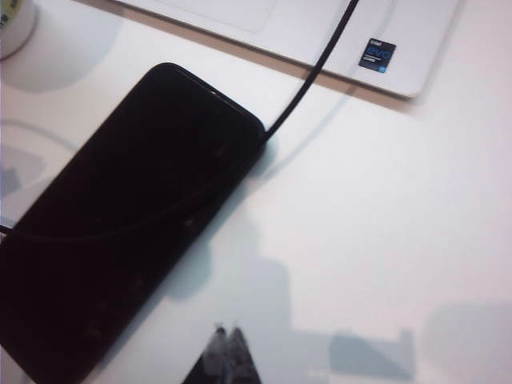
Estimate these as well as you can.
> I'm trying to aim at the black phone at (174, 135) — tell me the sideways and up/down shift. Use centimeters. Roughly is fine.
I'd say 4 cm to the left and 1 cm up.
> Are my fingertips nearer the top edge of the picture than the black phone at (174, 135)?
No.
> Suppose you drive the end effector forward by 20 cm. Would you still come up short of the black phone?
No.
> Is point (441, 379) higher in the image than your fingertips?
No.
